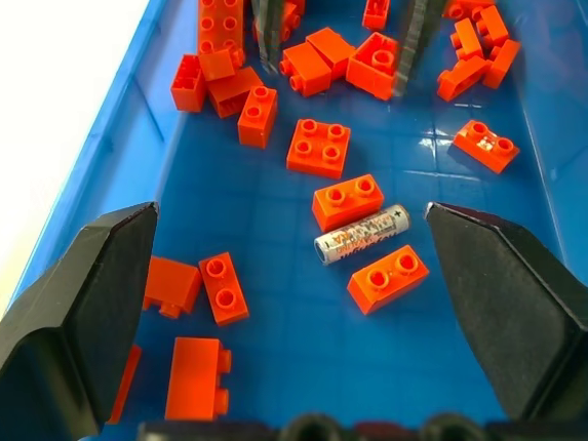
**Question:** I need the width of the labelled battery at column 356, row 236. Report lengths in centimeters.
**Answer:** 1.2

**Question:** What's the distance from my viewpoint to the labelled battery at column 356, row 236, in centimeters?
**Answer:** 18.9

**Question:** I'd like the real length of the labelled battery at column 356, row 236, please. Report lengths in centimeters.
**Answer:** 4.8

